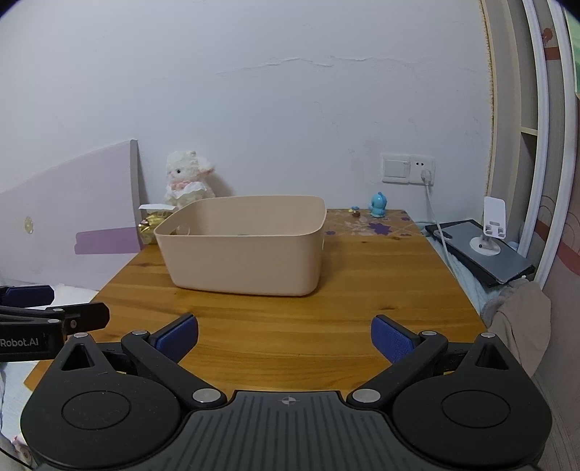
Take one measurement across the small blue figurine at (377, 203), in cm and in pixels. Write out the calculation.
Real size ≈ 7.5 cm
Endpoints: (375, 217), (380, 191)
Size in the image = sqrt((380 - 375)^2 + (217 - 191)^2) = 26 px
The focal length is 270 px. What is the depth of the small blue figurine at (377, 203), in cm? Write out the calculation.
Distance from the camera = focal length * real size / size in the image = 270 * 7.5 / 26 = 77.9 cm
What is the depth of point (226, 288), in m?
0.449
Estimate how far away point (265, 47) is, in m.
0.603
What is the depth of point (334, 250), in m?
0.584
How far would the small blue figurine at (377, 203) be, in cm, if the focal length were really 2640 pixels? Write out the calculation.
Distance from the camera = focal length * real size / size in the image = 2640 * 7.5 / 26 = 761.5 cm
